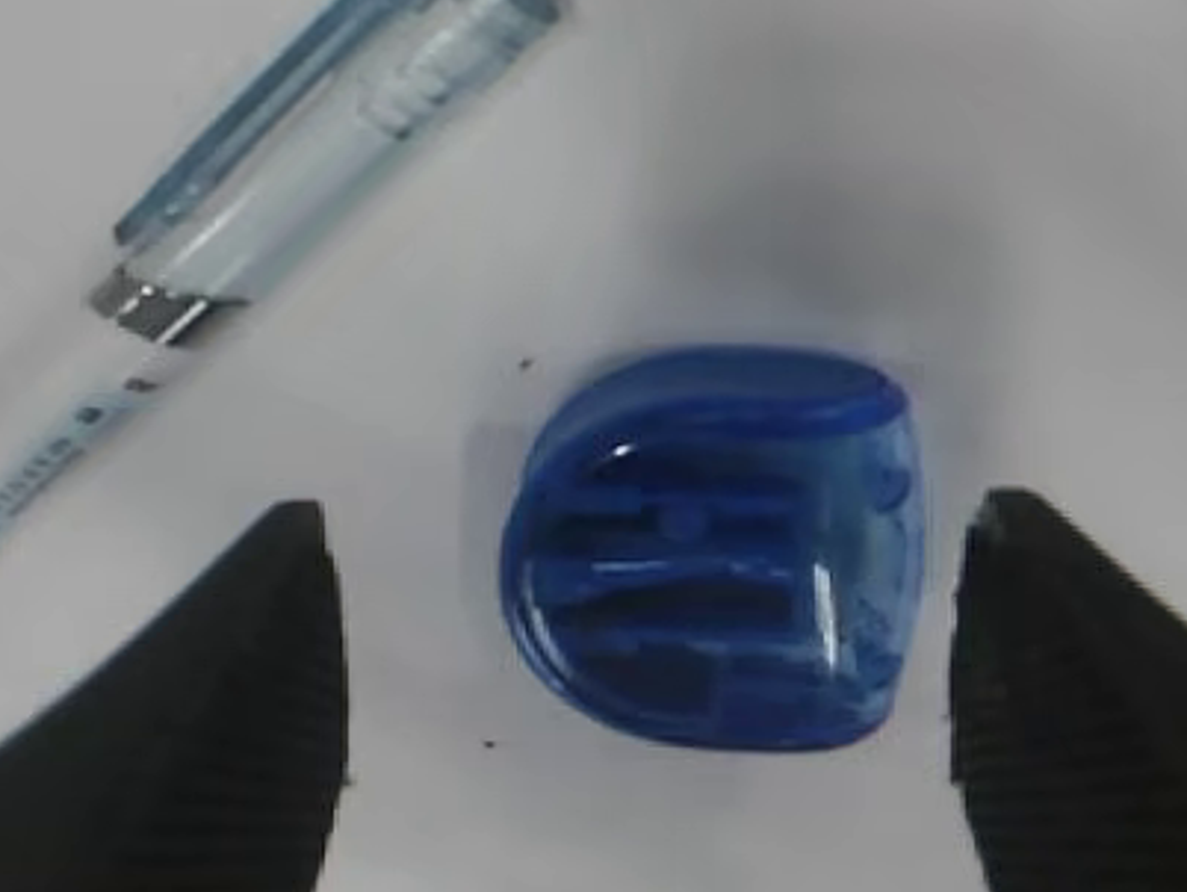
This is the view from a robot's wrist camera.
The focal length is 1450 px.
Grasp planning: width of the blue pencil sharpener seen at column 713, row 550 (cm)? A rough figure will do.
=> 4 cm
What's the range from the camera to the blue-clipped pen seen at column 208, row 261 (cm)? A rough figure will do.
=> 14 cm
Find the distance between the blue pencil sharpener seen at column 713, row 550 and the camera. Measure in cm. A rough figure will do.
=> 14 cm
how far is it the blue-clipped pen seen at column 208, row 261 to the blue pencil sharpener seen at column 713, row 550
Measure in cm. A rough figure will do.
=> 6 cm
